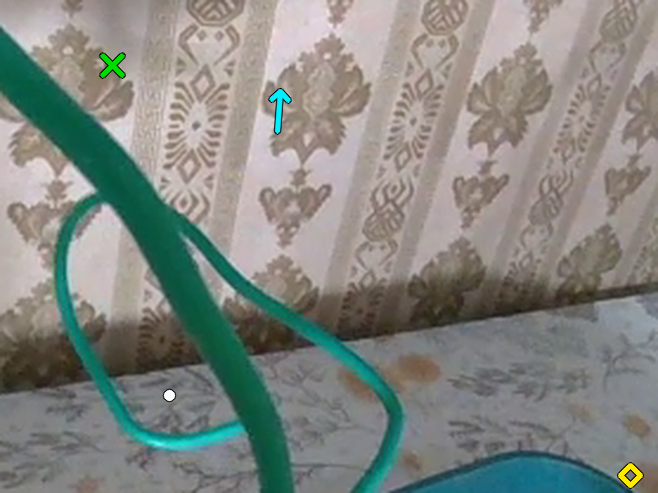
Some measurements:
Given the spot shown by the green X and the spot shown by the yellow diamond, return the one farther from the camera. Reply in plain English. Of the spot shown by the green X and the spot shown by the yellow diamond, the more distant from the viewpoint is the spot shown by the yellow diamond.
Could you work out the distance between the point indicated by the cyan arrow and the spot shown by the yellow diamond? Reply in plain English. The 3D distance between the point indicated by the cyan arrow and the spot shown by the yellow diamond comes to 30.2 centimeters.
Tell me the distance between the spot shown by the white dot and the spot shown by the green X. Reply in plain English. Going straight from the spot shown by the white dot to the spot shown by the green X covers 18.6 centimeters.
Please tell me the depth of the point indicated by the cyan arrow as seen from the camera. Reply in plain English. The point indicated by the cyan arrow has a depth from the camera of 49.2 centimeters.
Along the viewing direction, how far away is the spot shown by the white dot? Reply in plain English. The camera's distance to the spot shown by the white dot comes out to 51.1 centimeters.
